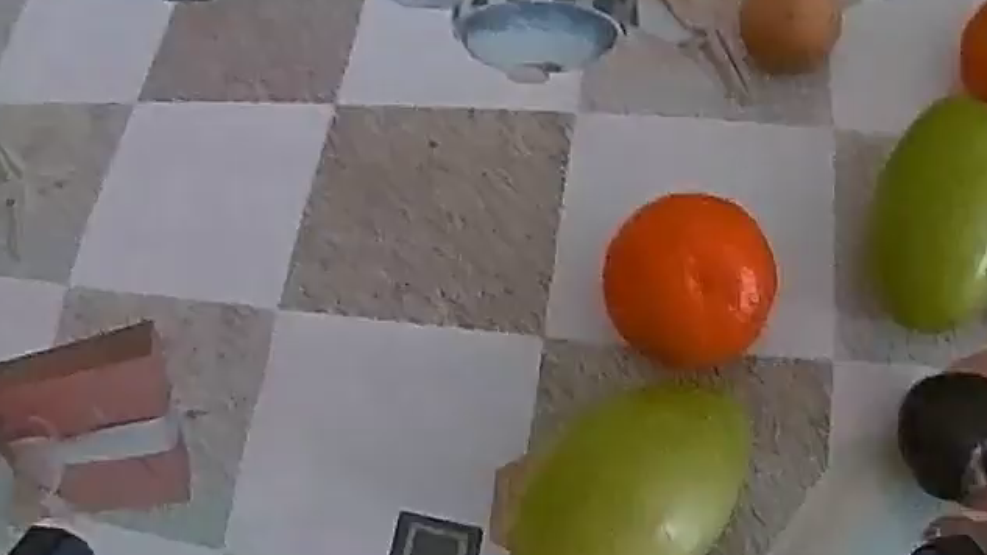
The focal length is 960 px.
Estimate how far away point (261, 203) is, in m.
0.247
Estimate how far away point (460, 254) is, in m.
0.230
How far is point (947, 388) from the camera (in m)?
0.178
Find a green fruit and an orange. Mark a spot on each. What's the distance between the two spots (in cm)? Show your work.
Green fruit: pixel (955, 201), depth ≈ 18.1 cm
Orange: pixel (686, 264), depth ≈ 18.8 cm
Offset in the image plane ≈ 5.8 cm
Depth offset = 18.8 − 18.1 = 0.7 cm
Total distance = √(offset in the image plane² + depth offset²) = √(5.8² + 0.7²) = 5.8 cm
